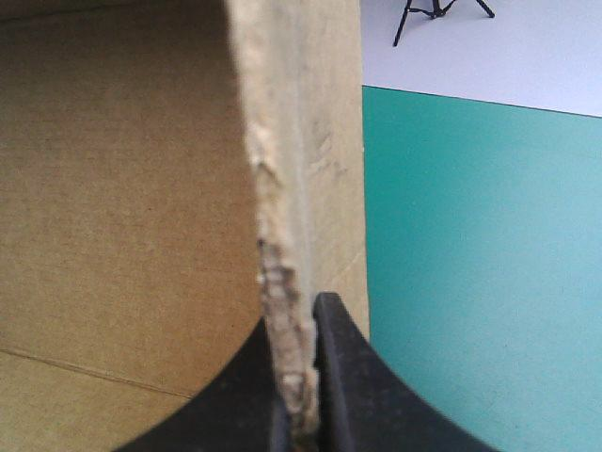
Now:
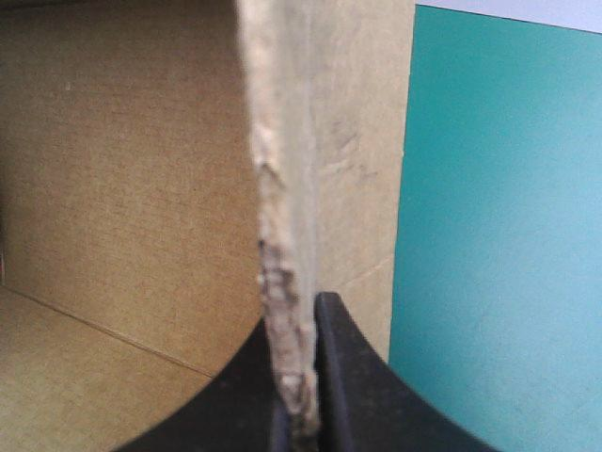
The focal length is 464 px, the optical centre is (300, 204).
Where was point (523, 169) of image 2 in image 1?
[434, 211]
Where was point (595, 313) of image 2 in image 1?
[496, 325]
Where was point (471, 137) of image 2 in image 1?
[392, 188]
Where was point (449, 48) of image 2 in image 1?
[371, 117]
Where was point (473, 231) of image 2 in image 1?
[397, 265]
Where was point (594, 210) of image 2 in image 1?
[490, 241]
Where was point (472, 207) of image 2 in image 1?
[395, 246]
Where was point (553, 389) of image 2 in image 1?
[466, 392]
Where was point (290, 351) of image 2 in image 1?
moved
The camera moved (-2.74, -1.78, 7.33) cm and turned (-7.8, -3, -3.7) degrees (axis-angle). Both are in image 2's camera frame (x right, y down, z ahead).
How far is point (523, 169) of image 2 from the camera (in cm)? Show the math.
Match in image 1: (434, 211)
Lens distortion: small
With the camera's turn undone = (434, 211) rotated by (7.8, 3, 3.7) degrees = (463, 157)
Disparity in x = 463 - 523 = -60 px
Pixels from centre = 463 - 300 = 163 px
Depth = (focal length * move right - pixels from centre * move ahead) / disparity = (464 * (-2.74) - 163 * 7.33) / (-60) = (-1271.36 - 1194.79) / (-60) = -2466.15 / (-60) = 41.1 cm
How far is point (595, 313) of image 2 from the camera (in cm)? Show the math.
Match in image 1: (496, 325)
Lens distortion: small
With the camera's turn undone = (496, 325) rotated by (7.8, 3, 3.7) degrees = (513, 274)
Disparity in x = 513 - 595 = -82 px
Pixels from centre = 513 - 300 = 213 px
Depth = (focal length * move right - pixels from centre * move ahead) / disparity = (464 * (-2.74) - 213 * 7.33) / (-82) = (-1271.36 - 1561.29) / (-82) = -2832.65 / (-82) = 34.5 cm
